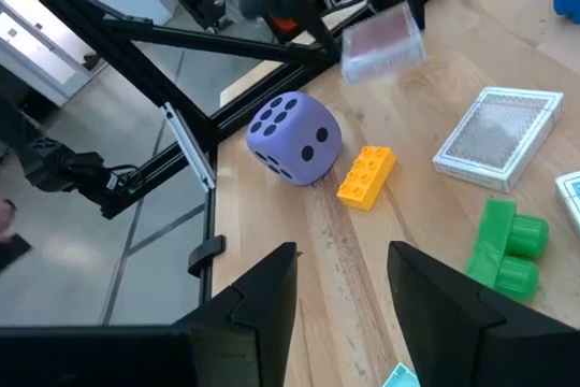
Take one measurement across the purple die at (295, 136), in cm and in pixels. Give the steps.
Actual span ≈ 10.4 cm
Edge pixels: (262, 108), (331, 166)
Span in pixels = sqrt((331 - 262)^2 + (166 - 108)^2) = 90 px
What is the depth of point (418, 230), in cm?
29.8
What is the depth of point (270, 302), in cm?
6.7
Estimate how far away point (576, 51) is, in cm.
31.2
